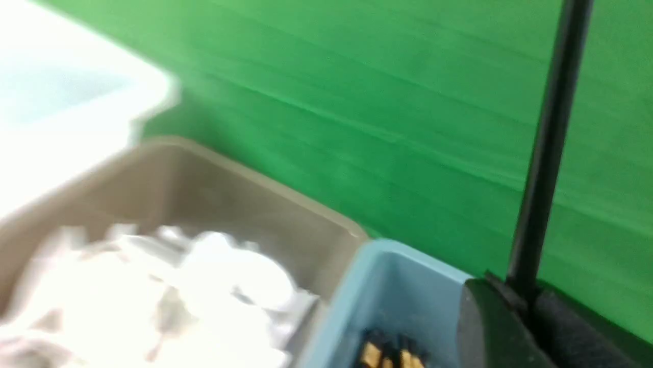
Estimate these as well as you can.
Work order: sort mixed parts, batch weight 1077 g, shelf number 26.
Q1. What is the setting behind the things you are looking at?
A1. They are in front of a plain bright green backdrop.

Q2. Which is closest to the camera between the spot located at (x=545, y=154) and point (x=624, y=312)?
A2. spot located at (x=545, y=154)

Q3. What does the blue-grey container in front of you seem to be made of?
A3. It seems to be made of plastic.

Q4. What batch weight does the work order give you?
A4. The batch weight is 1077 g.

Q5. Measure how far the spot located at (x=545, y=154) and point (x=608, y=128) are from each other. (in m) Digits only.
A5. 0.219

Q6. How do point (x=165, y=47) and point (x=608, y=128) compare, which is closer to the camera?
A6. point (x=608, y=128)

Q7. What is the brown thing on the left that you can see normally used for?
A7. It is a bin, normally used for holding and sorting items.

